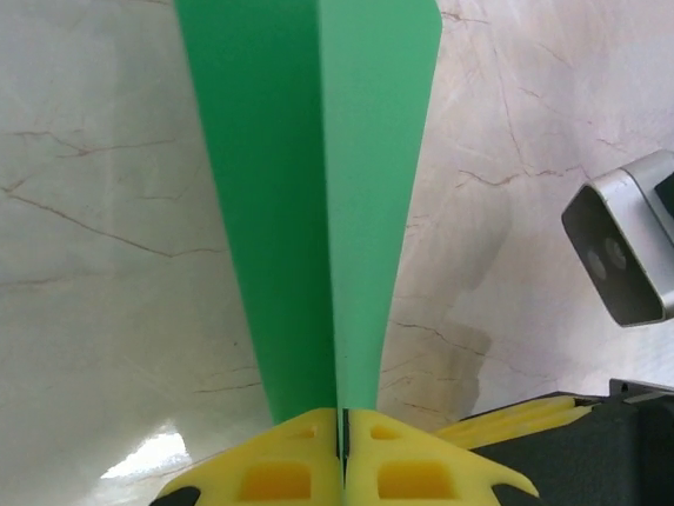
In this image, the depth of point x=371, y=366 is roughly 131 mm.
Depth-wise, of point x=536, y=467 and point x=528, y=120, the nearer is point x=536, y=467.
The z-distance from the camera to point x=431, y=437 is 75 mm.
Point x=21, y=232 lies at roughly 83 mm from the camera.
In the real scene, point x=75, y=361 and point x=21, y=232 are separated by 27 mm, point to point.
